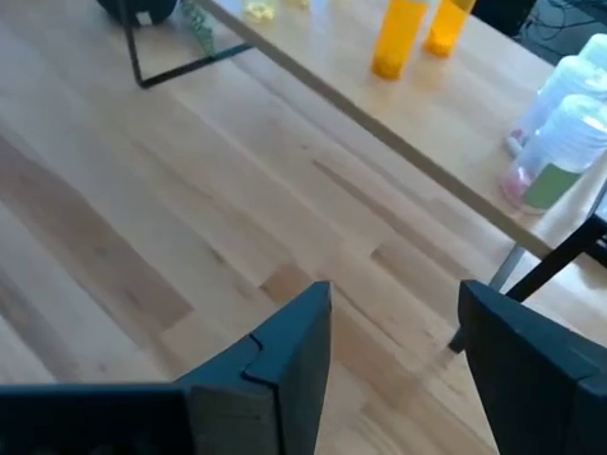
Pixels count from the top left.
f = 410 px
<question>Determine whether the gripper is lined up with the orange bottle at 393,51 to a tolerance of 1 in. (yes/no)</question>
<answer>no</answer>
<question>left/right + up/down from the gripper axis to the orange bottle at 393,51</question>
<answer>0.9 cm to the right, then 6.8 cm up</answer>
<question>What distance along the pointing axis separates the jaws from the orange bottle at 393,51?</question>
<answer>19.7 cm</answer>
